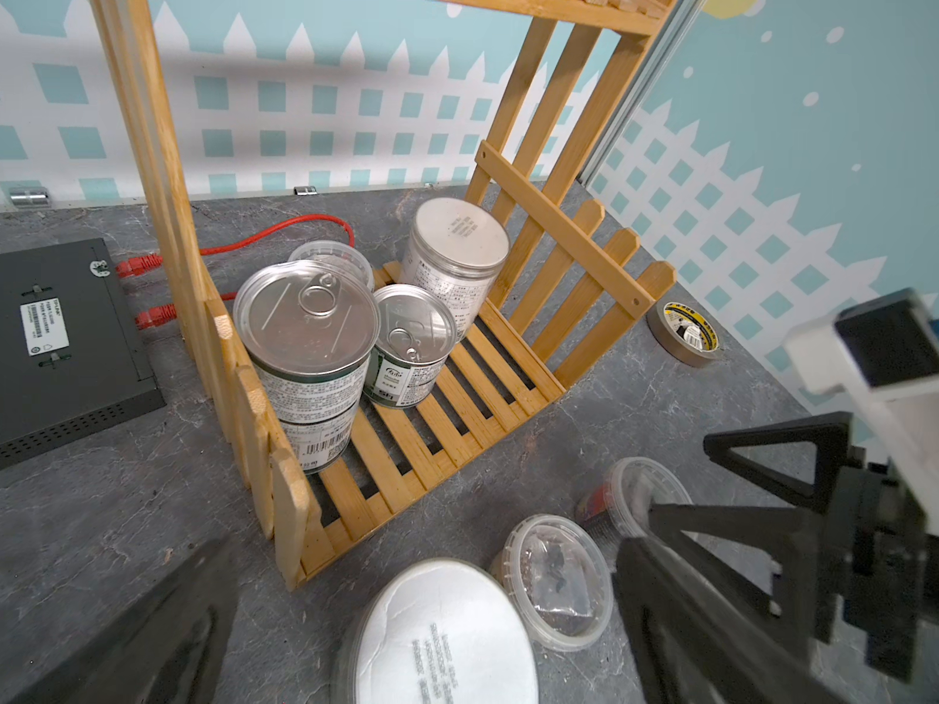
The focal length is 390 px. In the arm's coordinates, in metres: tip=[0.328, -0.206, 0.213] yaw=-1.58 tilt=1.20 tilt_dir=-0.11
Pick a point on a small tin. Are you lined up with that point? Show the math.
Small tin: at (414, 345)
Going straight down, the gripper lands at: (362, 627)
Error right in the picture: about 0.025 m
Error up in the picture: about 0.167 m
Picture right, in the arm's axes = (cos(yaw), sin(yaw)) = (cos(-1.58), sin(-1.58)) = (-0.009, -1.000)
Picture up, in the arm's axes = (-sin(yaw), cos(yaw)) = (1.000, -0.009)
Move = error right * picture right + error up * picture up = 0.025 * (-0.009, -1.000) + 0.167 * (1.000, -0.009) = (0.167, -0.027) m
New position = tip + move = (0.328, -0.206) + (0.167, -0.027) = (0.495, -0.233) m
Length of the move = sqrt(0.167^2 + (-0.027)^2) = 0.169 m
Lined up (within 0.02 m)? 0.169 >= 0.02, so no
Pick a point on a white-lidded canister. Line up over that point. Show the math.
White-lidded canister: at (458, 247)
Going straight down, the gripper lands at: (362, 627)
Error right in the picture: about 0.051 m
Error up in the picture: about 0.236 m
Picture right, in the arm's axes = (cos(yaw), sin(yaw)) = (cos(-1.58), sin(-1.58)) = (-0.009, -1.000)
Picture up, in the arm's axes = (-sin(yaw), cos(yaw)) = (1.000, -0.009)
Move = error right * picture right + error up * picture up = 0.051 * (-0.009, -1.000) + 0.236 * (1.000, -0.009) = (0.236, -0.053) m
New position = tip + move = (0.328, -0.206) + (0.236, -0.053) = (0.564, -0.259) m
Length of the move = sqrt(0.236^2 + (-0.053)^2) = 0.242 m
Lined up to begin with (within 0.02 m)? 0.242 >= 0.02, so no
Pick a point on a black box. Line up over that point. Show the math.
Black box: at (50, 368)
Going straight down, the gripper lands at: (362, 627)
Error right in the picture: about -0.215 m
Error up in the picture: about 0.137 m
Picture right, in the arm's axes = (cos(yaw), sin(yaw)) = (cos(-1.58), sin(-1.58)) = (-0.009, -1.000)
Picture up, in the arm's axes = (-sin(yaw), cos(yaw)) = (1.000, -0.009)
Move = error right * picture right + error up * picture up = -0.215 * (-0.009, -1.000) + 0.137 * (1.000, -0.009) = (0.139, 0.214) m
New position = tip + move = (0.328, -0.206) + (0.139, 0.214) = (0.467, 0.008) m
Length of the move = sqrt(0.139^2 + 0.214^2) = 0.255 m
Lined up to begin with (within 0.02 m)? 0.255 >= 0.02, so no
